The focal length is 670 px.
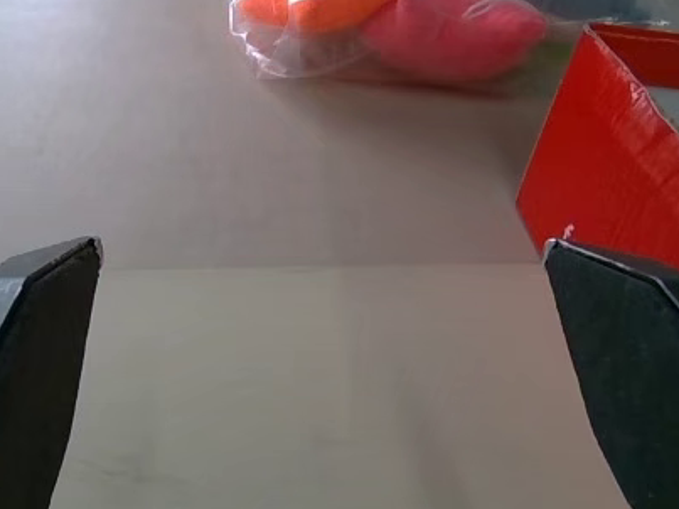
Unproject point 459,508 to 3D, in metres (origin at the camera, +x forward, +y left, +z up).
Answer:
(0.187, -0.032, -0.069)

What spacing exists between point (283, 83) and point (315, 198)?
110mm

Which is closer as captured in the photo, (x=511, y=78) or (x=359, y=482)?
(x=359, y=482)

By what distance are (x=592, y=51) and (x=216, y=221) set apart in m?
0.157

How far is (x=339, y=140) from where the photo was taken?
1.090 feet

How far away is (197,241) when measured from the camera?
253 mm

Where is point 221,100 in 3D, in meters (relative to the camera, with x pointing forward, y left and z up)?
(0.344, 0.062, 0.082)

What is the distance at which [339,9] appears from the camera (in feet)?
1.141

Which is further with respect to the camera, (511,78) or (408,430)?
(511,78)

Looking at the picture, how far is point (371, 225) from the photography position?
0.283 metres

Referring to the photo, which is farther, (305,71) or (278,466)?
(305,71)

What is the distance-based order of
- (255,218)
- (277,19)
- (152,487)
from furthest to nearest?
(277,19) > (255,218) > (152,487)

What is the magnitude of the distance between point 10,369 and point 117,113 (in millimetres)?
272

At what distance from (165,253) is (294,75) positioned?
16.8 centimetres

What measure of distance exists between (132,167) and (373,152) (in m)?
0.117

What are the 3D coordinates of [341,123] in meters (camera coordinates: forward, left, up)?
(0.346, 0.000, 0.068)

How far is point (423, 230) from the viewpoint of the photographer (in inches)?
11.35

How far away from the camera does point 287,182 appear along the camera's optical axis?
29.7 centimetres

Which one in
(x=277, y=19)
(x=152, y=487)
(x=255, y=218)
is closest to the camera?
(x=152, y=487)

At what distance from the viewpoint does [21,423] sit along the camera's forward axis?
0.070m

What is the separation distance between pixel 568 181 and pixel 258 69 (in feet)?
0.620

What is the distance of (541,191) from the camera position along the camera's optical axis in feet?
0.949

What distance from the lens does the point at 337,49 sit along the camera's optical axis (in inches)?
14.35
